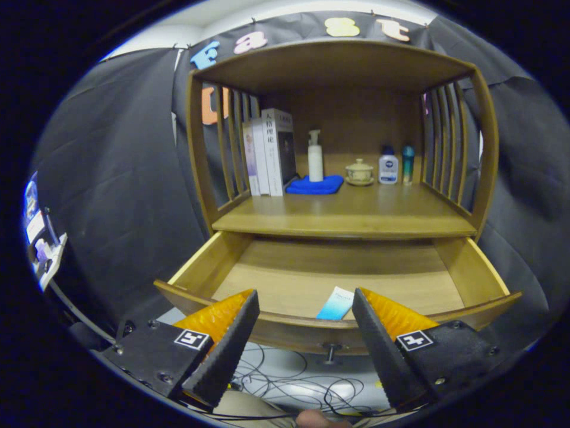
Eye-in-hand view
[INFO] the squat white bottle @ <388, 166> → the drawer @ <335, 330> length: 52 centimetres
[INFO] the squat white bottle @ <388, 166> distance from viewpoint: 49 centimetres
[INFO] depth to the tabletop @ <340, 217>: 34 centimetres
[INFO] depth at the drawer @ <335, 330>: 14 centimetres
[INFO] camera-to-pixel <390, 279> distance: 30 centimetres
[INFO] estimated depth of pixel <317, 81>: 41 centimetres
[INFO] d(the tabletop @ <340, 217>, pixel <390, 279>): 17 centimetres
